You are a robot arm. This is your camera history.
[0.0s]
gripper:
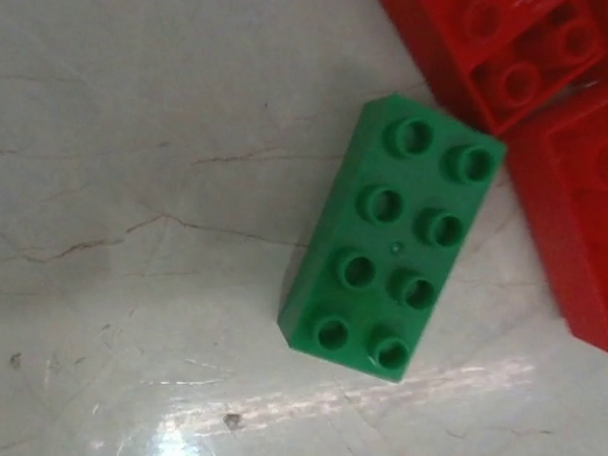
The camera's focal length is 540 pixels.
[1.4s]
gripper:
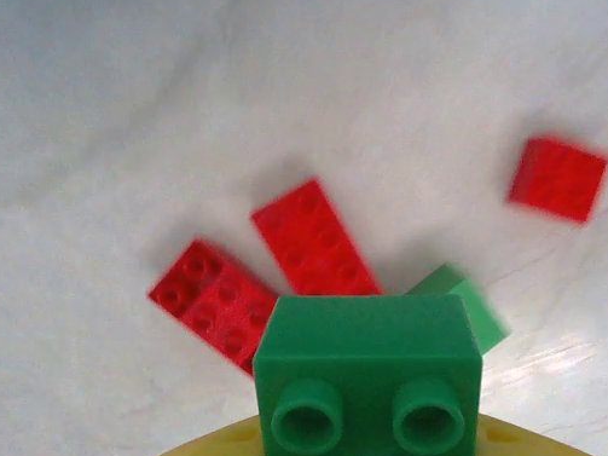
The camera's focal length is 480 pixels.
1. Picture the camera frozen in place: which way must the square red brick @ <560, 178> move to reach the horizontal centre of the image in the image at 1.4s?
left
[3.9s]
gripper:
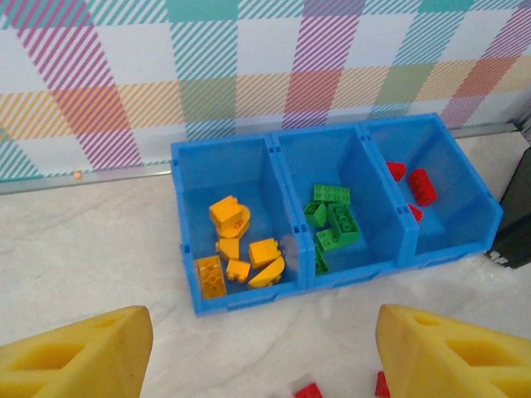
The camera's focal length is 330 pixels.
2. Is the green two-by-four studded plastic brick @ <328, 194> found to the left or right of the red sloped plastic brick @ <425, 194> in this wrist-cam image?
left
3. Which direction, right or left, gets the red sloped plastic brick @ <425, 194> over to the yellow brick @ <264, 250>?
left
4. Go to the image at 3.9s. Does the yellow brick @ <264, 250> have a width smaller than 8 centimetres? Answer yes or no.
yes
